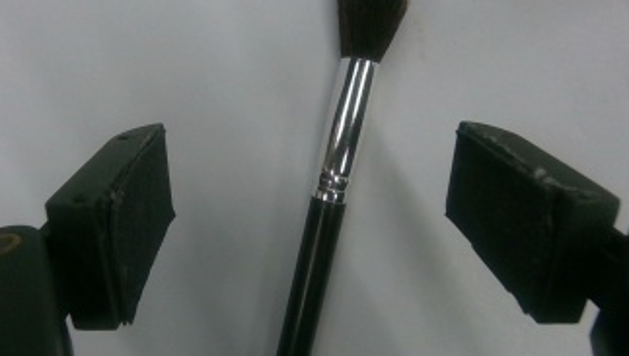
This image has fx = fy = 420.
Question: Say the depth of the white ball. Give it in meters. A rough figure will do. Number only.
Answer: Not in frame.

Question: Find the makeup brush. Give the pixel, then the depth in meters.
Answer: (335,185), 0.14 metres

